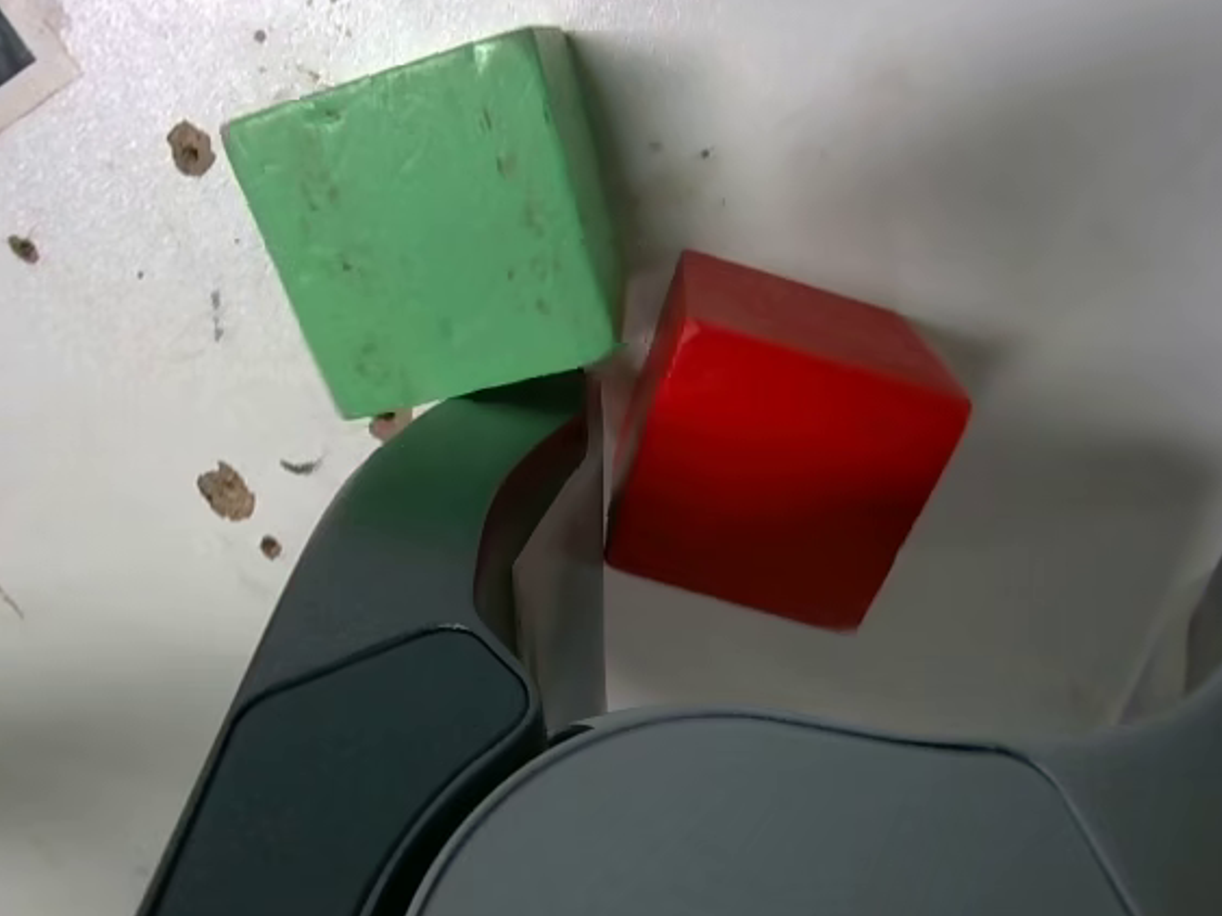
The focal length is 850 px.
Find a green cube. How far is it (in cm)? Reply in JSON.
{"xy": [428, 222], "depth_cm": 10.2}
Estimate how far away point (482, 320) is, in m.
0.107
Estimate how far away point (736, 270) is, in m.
0.141
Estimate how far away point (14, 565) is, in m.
0.187
